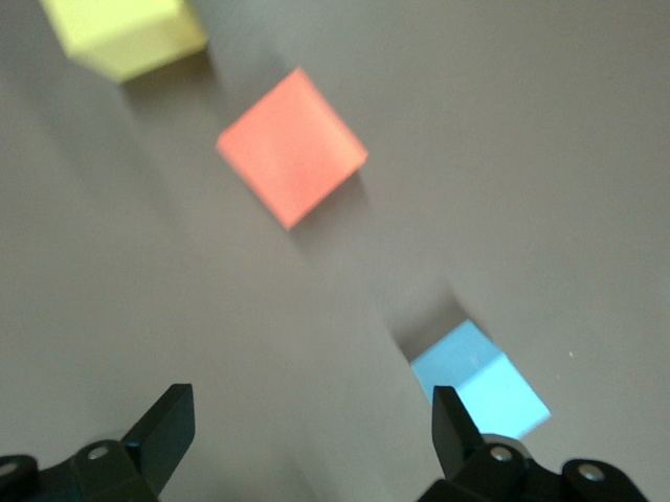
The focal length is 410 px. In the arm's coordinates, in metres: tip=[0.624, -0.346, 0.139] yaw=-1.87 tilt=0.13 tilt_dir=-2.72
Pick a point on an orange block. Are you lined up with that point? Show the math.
Orange block: pixel (289, 146)
Spot straight below the gripper: (307, 302)
Gap right in the image ≈ -0.008 m
Gap up in the image ≈ 0.110 m
Image right, in the arm's axes = (cos(yaw), sin(yaw)) = (cos(-1.87), sin(-1.87)) = (-0.295, -0.956)
Image up, in the arm's axes = (-sin(yaw), cos(yaw)) = (0.956, -0.295)
Move = gap right · image right + gap up · image up = -0.008 · (-0.295, -0.956) + 0.110 · (0.956, -0.295) = (0.108, -0.025) m
Goal = tip + move = (0.624, -0.346) + (0.108, -0.025) = (0.732, -0.371) m
Length of the move = √(0.108² + (-0.025)²) = 0.111 m
Lined up (within 0.02 m)? 0.111 ≥ 0.02, so no
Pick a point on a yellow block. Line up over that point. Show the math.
Yellow block: pixel (121, 39)
Spot straight below the gripper: (307, 302)
Gap right in the image ≈ -0.095 m
Gap up in the image ≈ 0.168 m
Image right, in the arm's axes = (cos(yaw), sin(yaw)) = (cos(-1.87), sin(-1.87)) = (-0.295, -0.956)
Image up, in the arm's axes = (-sin(yaw), cos(yaw)) = (0.956, -0.295)
Move = gap right · image right + gap up · image up = -0.095 · (-0.295, -0.956) + 0.168 · (0.956, -0.295) = (0.189, 0.041) m
Goal = tip + move = (0.624, -0.346) + (0.189, 0.041) = (0.813, -0.305) m
Length of the move = √(0.189² + 0.041²) = 0.193 m
Lined up to begin with (within 0.02 m)? 0.193 ≥ 0.02, so no
